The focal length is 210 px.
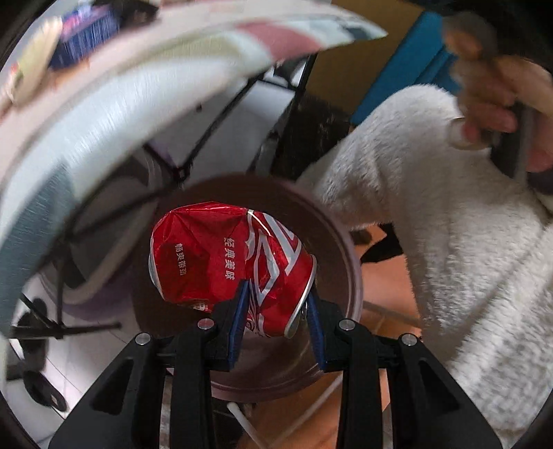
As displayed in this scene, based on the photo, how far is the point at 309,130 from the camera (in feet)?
2.52

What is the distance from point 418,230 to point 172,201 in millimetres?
258

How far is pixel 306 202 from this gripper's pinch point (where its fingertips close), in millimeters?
149

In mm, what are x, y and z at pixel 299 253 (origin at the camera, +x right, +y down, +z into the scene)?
(13, 13, 114)

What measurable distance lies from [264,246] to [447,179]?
16.7 centimetres

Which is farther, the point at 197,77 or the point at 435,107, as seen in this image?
the point at 435,107

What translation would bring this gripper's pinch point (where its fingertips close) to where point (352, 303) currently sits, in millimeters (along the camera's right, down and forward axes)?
(92, 53, 101)

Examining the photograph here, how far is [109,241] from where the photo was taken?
29.3 cm

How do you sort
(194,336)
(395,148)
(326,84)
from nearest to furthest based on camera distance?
(194,336) → (395,148) → (326,84)

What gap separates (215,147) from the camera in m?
0.66

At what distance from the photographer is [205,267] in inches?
4.87

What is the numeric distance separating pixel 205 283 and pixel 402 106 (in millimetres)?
266

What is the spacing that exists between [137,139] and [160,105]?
0.02 metres

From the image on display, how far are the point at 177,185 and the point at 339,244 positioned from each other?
265 mm

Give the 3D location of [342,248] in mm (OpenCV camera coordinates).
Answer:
(83, 23, 252)

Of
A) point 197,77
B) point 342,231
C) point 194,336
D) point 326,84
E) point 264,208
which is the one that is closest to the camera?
point 194,336

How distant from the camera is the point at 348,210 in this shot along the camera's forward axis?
0.33 meters

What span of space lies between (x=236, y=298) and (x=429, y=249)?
0.18m

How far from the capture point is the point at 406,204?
0.19 m

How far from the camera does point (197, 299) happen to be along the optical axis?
0.12m

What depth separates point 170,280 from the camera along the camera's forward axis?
12.0 centimetres

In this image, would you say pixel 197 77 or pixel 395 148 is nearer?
pixel 197 77

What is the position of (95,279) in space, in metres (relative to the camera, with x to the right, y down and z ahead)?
(-0.322, 0.090, 0.272)

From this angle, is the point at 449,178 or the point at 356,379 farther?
the point at 449,178

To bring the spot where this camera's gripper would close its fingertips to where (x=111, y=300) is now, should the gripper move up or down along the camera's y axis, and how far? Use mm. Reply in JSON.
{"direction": "down", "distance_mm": 103}

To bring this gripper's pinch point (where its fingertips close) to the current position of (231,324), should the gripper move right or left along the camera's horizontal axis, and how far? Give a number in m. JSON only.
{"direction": "left", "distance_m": 0.018}

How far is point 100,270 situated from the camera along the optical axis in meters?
0.28
